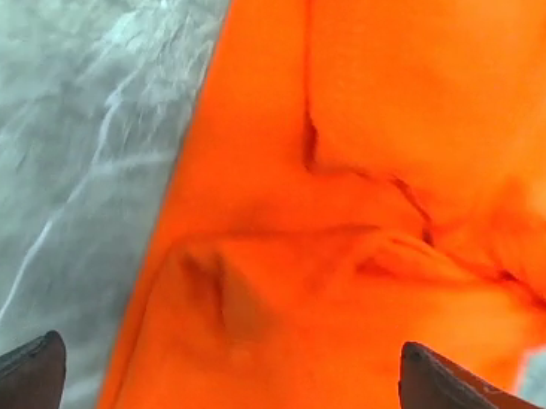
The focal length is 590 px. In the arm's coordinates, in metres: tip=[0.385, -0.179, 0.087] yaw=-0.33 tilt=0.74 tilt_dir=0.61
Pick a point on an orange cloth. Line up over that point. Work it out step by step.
Orange cloth: at (419, 87)
Spot straight below the gripper: (151, 286)
Offset right in the image ~ 0.099 m
Offset up in the image ~ 0.067 m
Image right, in the arm's axes = (cos(yaw), sin(yaw)) = (cos(-0.33), sin(-0.33)) = (0.946, -0.324)
Image up, in the arm's axes = (-sin(yaw), cos(yaw)) = (0.324, 0.946)
Move = offset right * image right + offset up * image up = 0.099 * (0.946, -0.324) + 0.067 * (0.324, 0.946) = (0.115, 0.031) m
Target = tip + move = (0.385, -0.179) + (0.115, 0.031) = (0.500, -0.148) m
Length of the move = sqrt(0.115**2 + 0.031**2) = 0.119 m
Lined up already (within 0.02 m)? 0.119 >= 0.02, so no
